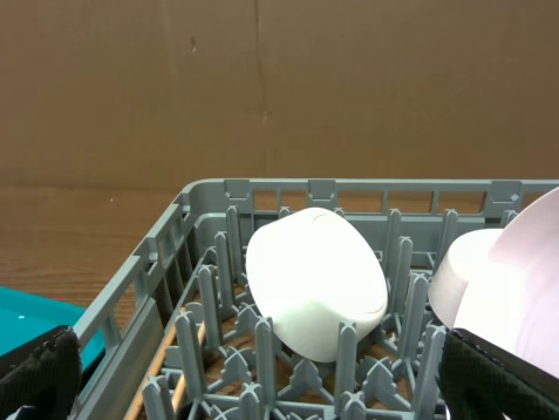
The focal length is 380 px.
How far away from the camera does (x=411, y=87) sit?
55.6 centimetres

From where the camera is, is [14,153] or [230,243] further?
[14,153]

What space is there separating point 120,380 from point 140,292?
0.069 meters

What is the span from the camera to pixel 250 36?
55.8 cm

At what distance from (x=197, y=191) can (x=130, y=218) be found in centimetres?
22.4

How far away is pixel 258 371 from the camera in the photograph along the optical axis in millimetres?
257

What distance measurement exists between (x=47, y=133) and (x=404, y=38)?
629mm

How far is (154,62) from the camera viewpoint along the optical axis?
1.952 ft

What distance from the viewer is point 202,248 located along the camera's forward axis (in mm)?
434

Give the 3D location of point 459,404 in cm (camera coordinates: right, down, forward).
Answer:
(4.1, 4.4, 8.9)

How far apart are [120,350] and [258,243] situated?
0.124m

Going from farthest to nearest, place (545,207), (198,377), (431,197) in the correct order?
(431,197) > (198,377) > (545,207)

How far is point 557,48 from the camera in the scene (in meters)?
0.511

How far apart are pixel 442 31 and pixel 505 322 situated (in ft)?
1.388

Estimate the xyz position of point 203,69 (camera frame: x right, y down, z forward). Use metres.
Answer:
(-0.120, -0.219, 0.588)

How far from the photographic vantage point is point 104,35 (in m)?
0.589

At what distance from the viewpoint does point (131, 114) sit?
637 mm

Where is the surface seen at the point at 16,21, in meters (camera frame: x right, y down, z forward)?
(-0.435, -0.312, 0.601)

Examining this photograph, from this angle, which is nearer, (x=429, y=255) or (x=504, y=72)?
(x=429, y=255)

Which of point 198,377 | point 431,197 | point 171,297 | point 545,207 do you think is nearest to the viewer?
point 545,207

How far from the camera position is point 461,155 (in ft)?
1.917

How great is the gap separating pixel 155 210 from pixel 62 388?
1.827ft
